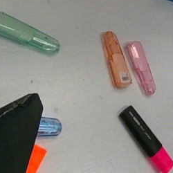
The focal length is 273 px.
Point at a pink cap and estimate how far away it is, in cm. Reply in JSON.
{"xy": [161, 160], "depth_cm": 37.4}
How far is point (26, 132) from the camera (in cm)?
13.0
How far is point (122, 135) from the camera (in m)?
0.370
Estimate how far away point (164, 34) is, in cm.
47.7
